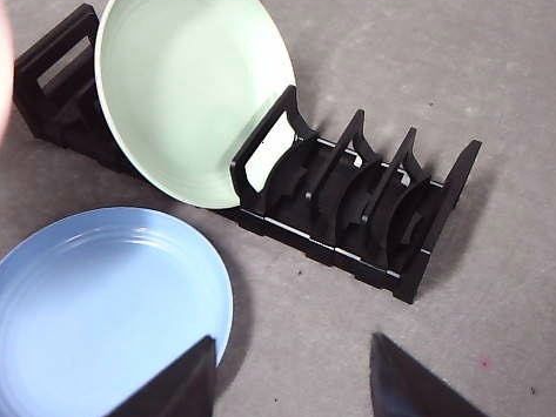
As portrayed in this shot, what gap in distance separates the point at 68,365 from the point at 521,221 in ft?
1.28

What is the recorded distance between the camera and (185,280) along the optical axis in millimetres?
436

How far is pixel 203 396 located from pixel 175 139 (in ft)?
1.18

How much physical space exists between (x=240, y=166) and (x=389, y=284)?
153 millimetres

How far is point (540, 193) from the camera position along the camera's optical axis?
48.2 centimetres

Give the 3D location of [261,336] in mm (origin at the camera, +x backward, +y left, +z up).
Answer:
(-413, 13, -101)

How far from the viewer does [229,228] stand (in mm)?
472

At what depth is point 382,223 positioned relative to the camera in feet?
1.44

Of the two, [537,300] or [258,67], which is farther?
[258,67]

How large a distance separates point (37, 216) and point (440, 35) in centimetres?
46.9

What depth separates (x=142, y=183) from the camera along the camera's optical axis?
1.652ft

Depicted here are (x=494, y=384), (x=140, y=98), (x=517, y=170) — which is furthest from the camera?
(x=517, y=170)

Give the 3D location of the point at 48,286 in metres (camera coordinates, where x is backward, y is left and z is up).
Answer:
(-0.436, 0.186, -0.063)

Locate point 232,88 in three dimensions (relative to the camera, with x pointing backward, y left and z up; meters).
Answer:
(-0.490, 0.042, 0.110)

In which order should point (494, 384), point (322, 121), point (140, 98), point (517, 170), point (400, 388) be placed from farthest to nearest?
point (322, 121), point (517, 170), point (140, 98), point (494, 384), point (400, 388)

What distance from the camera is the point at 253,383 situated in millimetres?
392

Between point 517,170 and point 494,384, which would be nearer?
point 494,384

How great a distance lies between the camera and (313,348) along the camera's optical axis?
0.41 m

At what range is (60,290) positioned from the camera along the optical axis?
1.425ft

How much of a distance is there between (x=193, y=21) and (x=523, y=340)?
1.223 feet

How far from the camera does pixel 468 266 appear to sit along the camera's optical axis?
442 mm

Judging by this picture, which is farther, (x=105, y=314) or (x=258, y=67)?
(x=258, y=67)

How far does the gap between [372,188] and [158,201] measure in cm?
19.6
